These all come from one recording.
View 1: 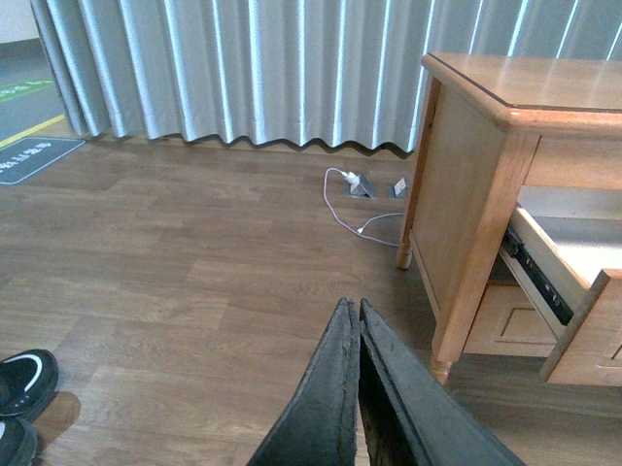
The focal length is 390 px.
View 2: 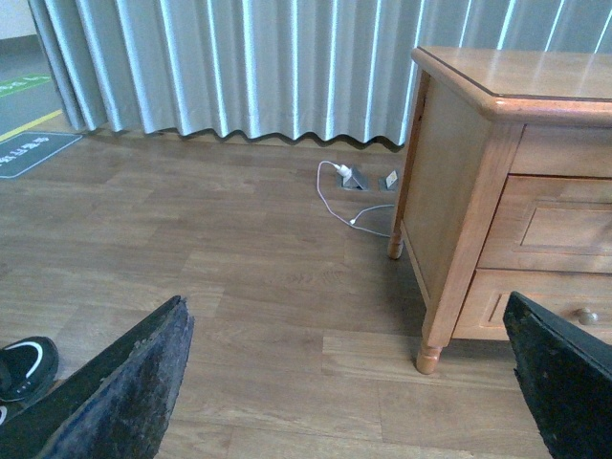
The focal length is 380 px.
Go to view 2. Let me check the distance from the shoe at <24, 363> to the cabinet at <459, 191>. 0.76 m
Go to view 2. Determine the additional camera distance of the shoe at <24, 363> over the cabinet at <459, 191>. 0.11 m
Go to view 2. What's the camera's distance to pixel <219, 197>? 1.30 m
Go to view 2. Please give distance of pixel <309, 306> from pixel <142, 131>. 1.36 m
